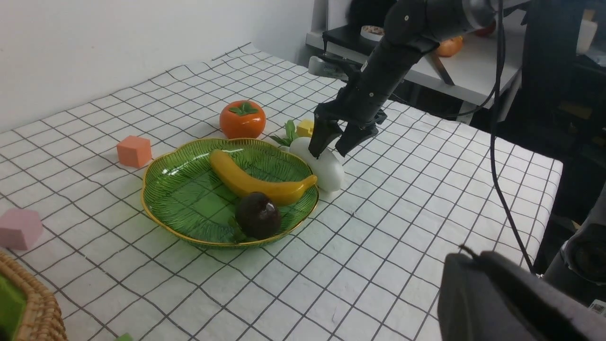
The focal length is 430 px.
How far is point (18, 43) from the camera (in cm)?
68.1
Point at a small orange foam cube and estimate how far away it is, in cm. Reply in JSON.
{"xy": [133, 148], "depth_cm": 65.8}
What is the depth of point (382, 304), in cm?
53.7
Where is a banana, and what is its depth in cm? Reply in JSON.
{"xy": [285, 192], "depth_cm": 60.6}
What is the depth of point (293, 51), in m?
1.371
